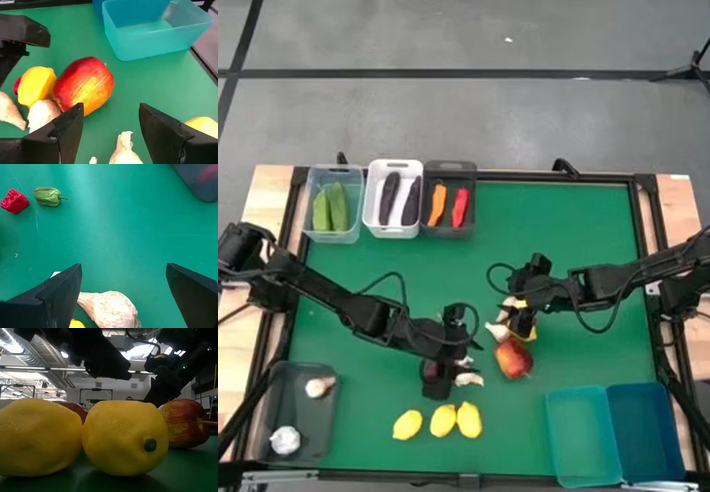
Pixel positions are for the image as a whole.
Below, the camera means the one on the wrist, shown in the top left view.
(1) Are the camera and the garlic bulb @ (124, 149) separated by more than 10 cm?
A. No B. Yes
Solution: B. Yes
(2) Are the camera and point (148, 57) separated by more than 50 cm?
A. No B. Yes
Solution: A. No
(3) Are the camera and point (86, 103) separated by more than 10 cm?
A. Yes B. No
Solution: A. Yes
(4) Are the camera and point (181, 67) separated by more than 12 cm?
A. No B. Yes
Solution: B. Yes
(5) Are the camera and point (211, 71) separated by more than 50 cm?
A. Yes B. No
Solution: B. No
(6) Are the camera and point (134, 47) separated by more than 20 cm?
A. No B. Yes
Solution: B. Yes
